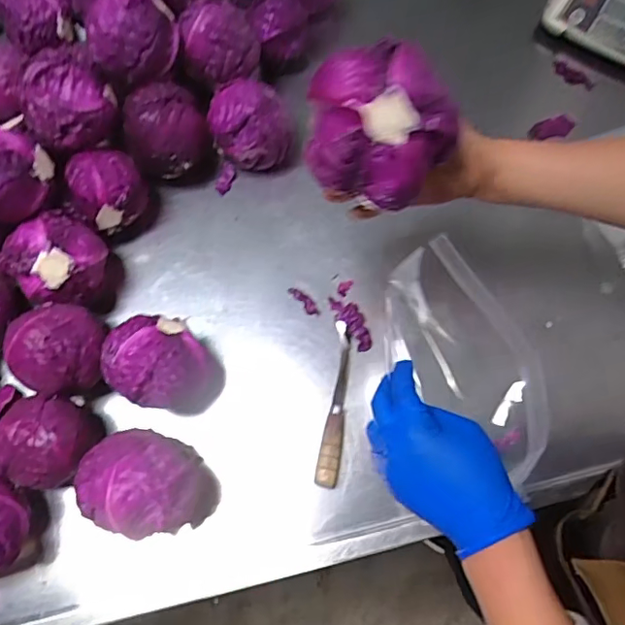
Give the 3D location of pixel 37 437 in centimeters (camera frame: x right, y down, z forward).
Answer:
(-30.0, 13.6, 59.0)

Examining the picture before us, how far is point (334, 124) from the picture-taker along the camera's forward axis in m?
0.422

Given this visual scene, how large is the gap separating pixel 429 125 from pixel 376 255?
0.335 m

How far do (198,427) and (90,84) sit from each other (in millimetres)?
454

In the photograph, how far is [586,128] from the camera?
2.651 ft

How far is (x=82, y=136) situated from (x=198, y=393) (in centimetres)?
35.0

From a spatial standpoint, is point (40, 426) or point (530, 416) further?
point (40, 426)

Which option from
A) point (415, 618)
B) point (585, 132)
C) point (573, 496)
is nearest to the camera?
point (573, 496)

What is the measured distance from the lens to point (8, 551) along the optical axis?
58.6 cm

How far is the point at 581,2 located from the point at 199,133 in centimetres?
60.3

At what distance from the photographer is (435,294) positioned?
2.225 feet

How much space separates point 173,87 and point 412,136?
0.475 meters

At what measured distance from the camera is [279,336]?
726 millimetres

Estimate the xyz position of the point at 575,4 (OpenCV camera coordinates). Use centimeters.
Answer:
(38.7, -45.5, 79.9)

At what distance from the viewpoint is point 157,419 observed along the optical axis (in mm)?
700

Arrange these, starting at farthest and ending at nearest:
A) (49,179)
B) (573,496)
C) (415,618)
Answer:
(415,618)
(49,179)
(573,496)

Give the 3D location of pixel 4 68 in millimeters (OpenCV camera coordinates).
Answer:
(-424, -336, 745)

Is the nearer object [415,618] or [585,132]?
[585,132]

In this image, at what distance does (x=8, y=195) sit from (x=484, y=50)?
88.4 centimetres

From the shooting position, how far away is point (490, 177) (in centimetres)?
51.5

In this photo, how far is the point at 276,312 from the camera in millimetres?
733

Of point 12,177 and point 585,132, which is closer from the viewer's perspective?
point 12,177

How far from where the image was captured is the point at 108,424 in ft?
2.285
